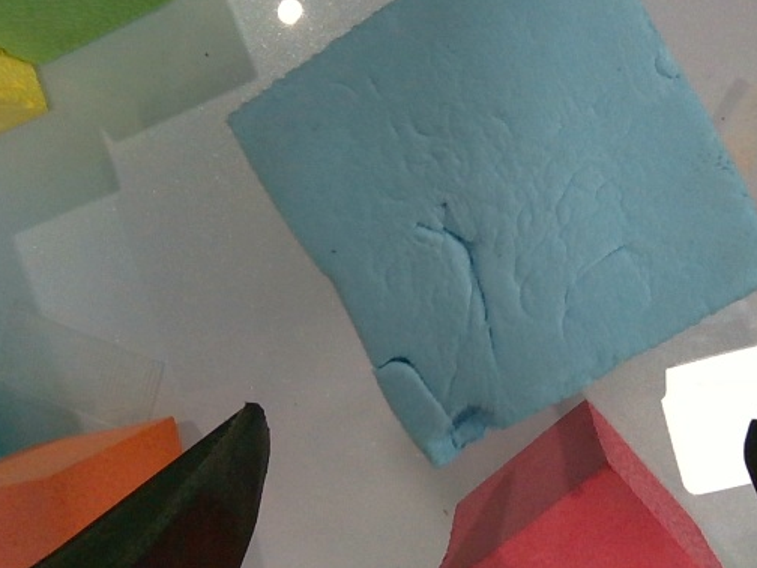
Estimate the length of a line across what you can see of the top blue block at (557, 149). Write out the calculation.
Physical size ≈ 5.7 cm
Edge pixels: (332, 280), (682, 77)
Apparent size = √((682 − 332)² + (280 − 77)²) = 405 px
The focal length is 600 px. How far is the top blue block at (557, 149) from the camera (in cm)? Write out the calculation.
Depth = focal length × physical size ÷ apparent size = 600 × 5.7 ÷ 405 = 8.4 cm
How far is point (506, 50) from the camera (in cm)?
8.5
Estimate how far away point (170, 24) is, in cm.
21.5
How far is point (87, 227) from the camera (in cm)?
22.6
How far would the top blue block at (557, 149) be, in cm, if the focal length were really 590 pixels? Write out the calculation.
Depth = focal length × physical size ÷ apparent size = 590 × 5.7 ÷ 405 = 8.3 cm
